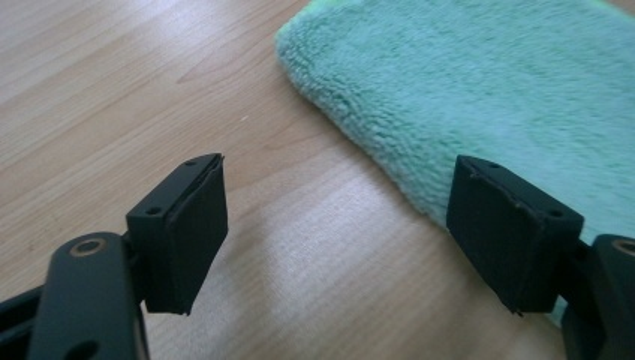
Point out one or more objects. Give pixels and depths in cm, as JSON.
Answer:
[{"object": "towel", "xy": [485, 83], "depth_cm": 12.0}]

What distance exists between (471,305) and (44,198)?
0.162 m

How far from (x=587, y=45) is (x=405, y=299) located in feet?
0.403

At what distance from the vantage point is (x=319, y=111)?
0.137 m

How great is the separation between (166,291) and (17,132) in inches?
5.10

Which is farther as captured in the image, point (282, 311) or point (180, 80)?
point (180, 80)

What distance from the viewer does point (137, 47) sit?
0.521 feet

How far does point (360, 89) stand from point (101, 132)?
0.111 meters

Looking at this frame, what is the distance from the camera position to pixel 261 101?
14.1 centimetres

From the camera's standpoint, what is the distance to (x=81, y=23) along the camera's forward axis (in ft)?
0.552

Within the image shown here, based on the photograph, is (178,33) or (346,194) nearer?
(346,194)

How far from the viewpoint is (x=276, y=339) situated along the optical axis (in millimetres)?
102

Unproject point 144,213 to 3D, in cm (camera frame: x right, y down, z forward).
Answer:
(-3.6, 0.7, 6.7)

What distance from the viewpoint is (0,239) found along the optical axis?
12.1cm

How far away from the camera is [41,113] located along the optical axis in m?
0.145

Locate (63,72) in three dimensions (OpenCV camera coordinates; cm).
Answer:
(-12.2, -5.2, 15.4)

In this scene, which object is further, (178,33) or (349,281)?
(178,33)

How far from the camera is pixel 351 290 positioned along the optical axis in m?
0.107
